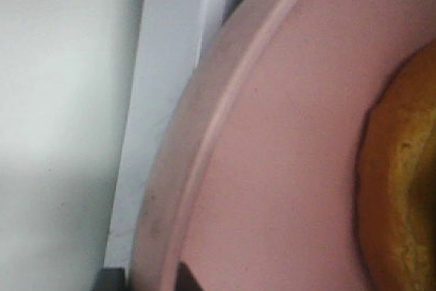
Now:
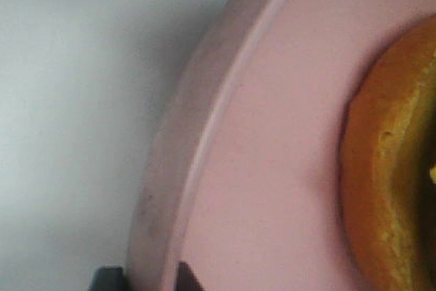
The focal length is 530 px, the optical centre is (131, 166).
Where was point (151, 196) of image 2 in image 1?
moved
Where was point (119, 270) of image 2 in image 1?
on the gripper
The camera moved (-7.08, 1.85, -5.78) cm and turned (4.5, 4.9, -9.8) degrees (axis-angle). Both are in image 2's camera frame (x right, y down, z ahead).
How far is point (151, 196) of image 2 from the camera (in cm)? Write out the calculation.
In image 1: it moved, so can't triangulate
Depth by eye ≈ 10.4 cm
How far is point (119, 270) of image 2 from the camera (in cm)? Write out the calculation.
In image 1: it moves with the camera, so can't triangulate
Depth by eye ≈ 11.4 cm
